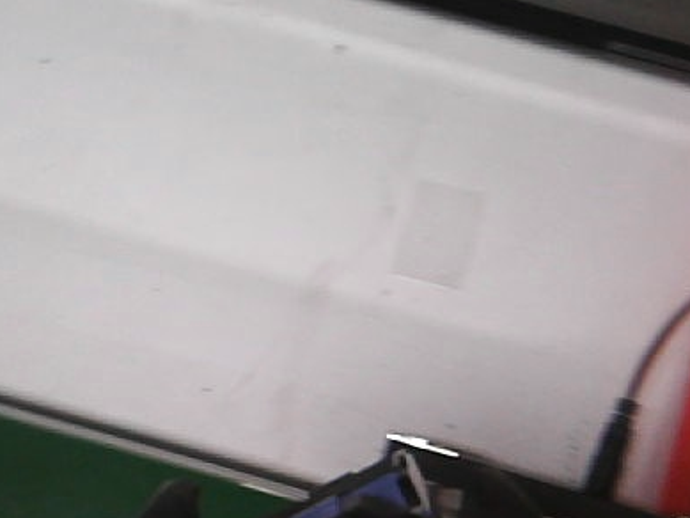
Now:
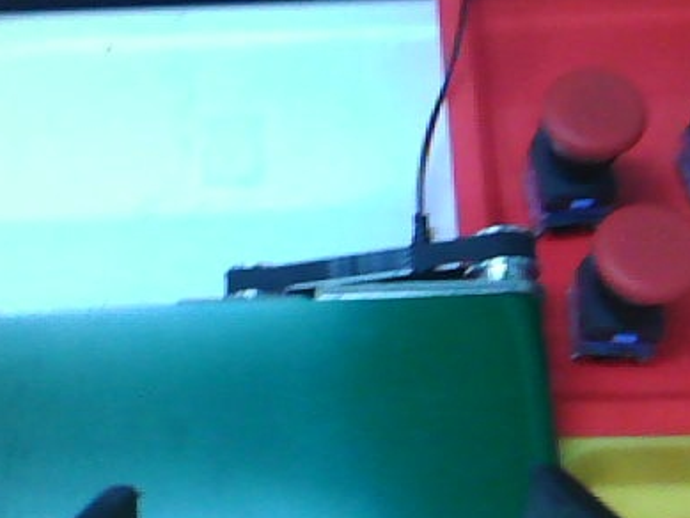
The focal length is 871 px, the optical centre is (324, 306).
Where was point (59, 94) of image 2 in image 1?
[271, 89]
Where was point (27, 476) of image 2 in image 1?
out of view
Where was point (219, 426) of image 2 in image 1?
out of view
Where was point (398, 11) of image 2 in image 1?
out of view
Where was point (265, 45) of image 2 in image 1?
[525, 99]
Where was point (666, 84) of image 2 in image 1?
out of view
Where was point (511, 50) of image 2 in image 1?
out of view
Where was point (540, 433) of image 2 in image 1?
out of view
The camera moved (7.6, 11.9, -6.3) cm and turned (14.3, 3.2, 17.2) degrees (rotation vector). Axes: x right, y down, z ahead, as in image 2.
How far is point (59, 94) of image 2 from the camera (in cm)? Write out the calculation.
Match in image 1: (271, 89)
Lens distortion: small
With the camera's turn undone = (271, 89) rotated by (-14.3, -3.2, -17.2) degrees = (196, 339)
Parallax in y = 339 - 94 = 245 px
Pixels from centre = 339 - 306 = 33 px
Depth = (focal length * move down - pixels from centre * move ahead) / parallax = (871 * 11.9 - 33 * (-6.3)) / 245 = (10364.9 - (-207.9)) / 245 = 10572.8 / 245 = 43.2 cm
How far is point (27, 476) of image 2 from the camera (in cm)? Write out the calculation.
Match in image 1: out of view, so can't triangulate
Estimated depth: about 28.9 cm
